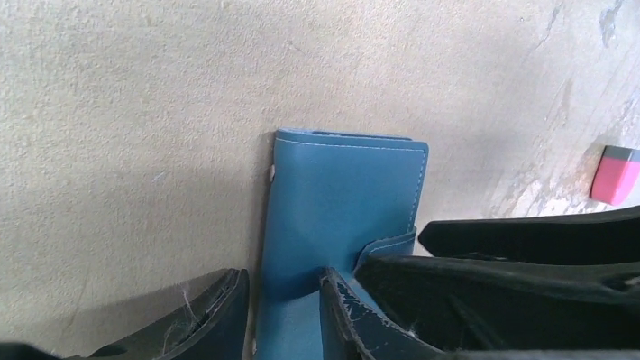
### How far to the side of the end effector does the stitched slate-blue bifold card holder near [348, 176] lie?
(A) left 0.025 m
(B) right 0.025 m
(B)

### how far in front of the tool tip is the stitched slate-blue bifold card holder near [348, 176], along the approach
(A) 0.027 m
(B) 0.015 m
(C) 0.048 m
(A)

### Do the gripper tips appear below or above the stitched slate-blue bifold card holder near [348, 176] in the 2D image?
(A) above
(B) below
(B)

